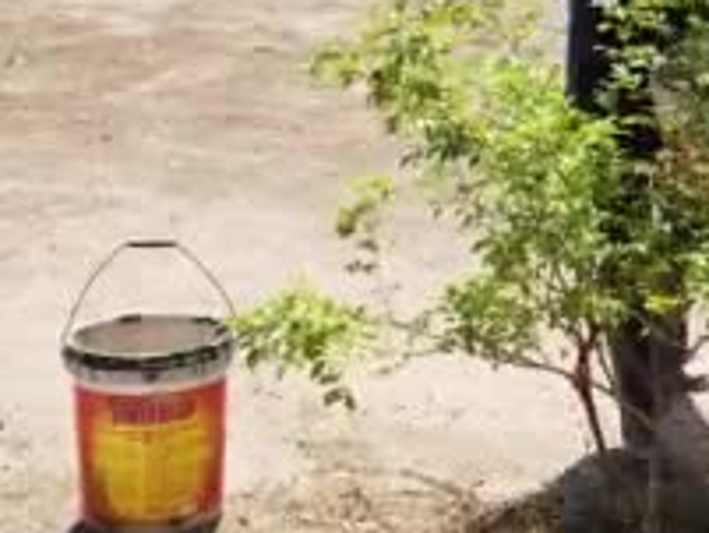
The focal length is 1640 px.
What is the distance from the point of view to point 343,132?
22.5 ft

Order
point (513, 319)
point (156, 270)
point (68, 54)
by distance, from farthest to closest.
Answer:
1. point (68, 54)
2. point (156, 270)
3. point (513, 319)

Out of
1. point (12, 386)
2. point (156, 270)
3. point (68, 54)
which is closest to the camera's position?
point (12, 386)

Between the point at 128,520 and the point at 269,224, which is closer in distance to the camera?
the point at 128,520

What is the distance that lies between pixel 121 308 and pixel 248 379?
0.68m

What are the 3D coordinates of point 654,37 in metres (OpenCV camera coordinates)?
(0.55, -0.42, 2.99)

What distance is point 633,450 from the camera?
352 centimetres

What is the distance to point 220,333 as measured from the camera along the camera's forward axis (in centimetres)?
338

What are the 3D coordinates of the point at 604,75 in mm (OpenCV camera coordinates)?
(518, -394, 3362)

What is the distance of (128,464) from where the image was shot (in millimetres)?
3285

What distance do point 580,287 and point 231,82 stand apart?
5.20 meters

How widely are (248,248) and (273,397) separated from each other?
1.22 m

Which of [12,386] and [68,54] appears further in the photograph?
[68,54]

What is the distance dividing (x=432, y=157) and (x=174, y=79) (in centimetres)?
510

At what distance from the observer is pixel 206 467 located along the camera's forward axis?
3359 millimetres

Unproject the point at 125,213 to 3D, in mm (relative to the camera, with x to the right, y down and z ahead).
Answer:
(-772, -186, 5743)

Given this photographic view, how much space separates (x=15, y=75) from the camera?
792 cm

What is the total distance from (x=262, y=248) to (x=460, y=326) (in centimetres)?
258

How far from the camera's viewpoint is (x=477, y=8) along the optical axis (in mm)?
3054

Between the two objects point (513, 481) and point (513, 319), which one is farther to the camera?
point (513, 481)

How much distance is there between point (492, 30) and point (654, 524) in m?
0.97

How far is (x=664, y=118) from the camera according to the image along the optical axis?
2.70 meters

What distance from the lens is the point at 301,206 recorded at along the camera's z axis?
19.1ft
